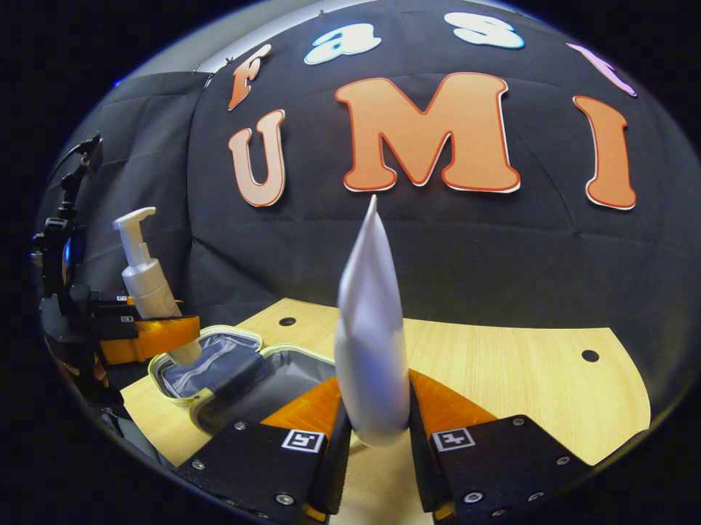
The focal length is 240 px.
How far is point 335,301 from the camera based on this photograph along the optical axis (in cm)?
69.0

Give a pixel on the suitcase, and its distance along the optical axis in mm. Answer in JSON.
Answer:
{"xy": [226, 364], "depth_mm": 391}

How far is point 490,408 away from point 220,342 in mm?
593

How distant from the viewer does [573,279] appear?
0.343 meters

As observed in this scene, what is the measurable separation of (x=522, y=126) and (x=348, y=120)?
372mm

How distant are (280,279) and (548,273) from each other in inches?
30.08

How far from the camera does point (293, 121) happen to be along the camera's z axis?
502mm

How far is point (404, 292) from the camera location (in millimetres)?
570

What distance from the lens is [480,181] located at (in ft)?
1.218

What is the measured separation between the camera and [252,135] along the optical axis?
579mm

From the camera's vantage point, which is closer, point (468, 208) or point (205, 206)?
point (468, 208)

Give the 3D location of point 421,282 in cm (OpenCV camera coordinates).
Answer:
(16.9, 5.4, 53.6)

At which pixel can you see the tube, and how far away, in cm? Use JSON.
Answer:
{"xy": [370, 335], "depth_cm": 8.7}

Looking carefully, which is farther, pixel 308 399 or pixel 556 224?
pixel 556 224

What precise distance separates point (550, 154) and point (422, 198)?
0.297 m

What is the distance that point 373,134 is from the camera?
1.411ft

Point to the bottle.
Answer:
(143,270)

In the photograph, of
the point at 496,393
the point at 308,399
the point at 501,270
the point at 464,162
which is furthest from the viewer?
the point at 501,270

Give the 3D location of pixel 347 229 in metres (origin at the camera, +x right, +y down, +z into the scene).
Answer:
(-0.007, -0.091, 0.561)

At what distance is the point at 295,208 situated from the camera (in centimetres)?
60.7
